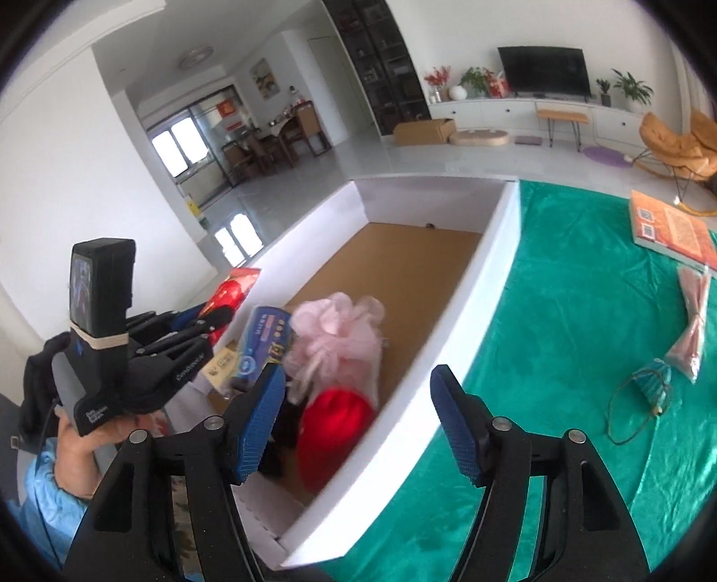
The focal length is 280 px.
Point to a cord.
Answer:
[654, 385]

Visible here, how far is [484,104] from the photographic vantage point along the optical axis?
1.995 metres

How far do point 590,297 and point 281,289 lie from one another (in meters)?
0.442

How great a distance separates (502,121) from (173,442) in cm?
298.1

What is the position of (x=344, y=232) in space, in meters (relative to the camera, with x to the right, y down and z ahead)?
(-0.019, -0.119, 0.508)

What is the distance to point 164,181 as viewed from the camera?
7.704 ft

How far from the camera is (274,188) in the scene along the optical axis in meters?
3.290

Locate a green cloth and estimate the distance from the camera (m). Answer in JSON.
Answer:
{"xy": [560, 314], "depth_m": 0.248}

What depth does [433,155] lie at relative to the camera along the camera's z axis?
222.8 cm

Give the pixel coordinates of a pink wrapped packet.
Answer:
[694,314]

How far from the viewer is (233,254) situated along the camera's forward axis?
221.7 centimetres

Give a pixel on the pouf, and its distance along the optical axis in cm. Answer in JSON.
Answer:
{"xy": [335, 331], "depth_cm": 25.3}

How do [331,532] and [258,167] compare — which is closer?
[331,532]

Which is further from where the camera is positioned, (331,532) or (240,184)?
(240,184)

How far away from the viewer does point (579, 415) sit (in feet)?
0.552

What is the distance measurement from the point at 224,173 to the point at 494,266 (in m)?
5.284

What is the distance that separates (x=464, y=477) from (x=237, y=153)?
5.356m

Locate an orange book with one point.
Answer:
(671, 233)

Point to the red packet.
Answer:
[236,286]

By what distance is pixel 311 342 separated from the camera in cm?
25.1

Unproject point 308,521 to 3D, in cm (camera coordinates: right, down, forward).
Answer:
(-2.7, 13.1, 12.0)

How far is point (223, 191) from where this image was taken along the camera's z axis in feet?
14.663

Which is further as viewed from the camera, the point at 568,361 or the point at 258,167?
the point at 258,167
